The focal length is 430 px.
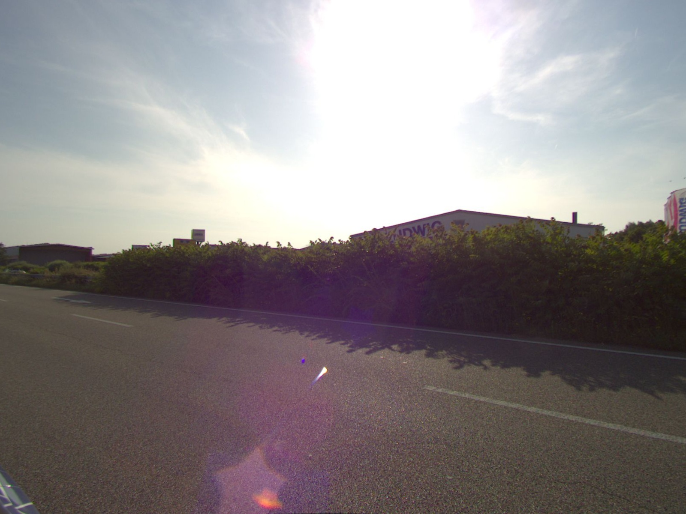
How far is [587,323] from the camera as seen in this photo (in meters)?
8.10

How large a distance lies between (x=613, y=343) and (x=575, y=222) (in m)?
44.3

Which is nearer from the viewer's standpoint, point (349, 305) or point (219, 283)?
point (349, 305)

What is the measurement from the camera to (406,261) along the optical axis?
1118 cm

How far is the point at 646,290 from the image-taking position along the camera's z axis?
778 cm

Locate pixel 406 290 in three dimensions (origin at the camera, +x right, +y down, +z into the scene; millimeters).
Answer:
(1626, 850, 11143)

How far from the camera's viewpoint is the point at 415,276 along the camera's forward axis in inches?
419

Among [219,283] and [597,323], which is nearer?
[597,323]

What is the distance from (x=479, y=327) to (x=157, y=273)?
15141 millimetres

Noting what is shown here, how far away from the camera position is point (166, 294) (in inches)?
672

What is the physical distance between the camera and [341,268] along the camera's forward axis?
1197 cm

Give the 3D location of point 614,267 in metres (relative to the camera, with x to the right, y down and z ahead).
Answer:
(5.32, 0.19, 8.61)

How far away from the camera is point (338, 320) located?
1075 cm

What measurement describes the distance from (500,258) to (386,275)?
3.02 metres

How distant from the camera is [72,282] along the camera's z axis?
87.2ft

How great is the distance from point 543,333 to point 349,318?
4.66 m

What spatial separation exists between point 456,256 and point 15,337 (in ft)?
32.0

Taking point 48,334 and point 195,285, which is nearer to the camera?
point 48,334

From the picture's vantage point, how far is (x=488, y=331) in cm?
881

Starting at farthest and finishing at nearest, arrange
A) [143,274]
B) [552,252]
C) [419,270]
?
1. [143,274]
2. [419,270]
3. [552,252]

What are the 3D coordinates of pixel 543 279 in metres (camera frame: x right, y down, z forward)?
(4.03, 0.45, 8.75)

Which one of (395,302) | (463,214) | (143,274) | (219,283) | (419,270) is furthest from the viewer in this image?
(463,214)

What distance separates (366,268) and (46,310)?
1127 centimetres
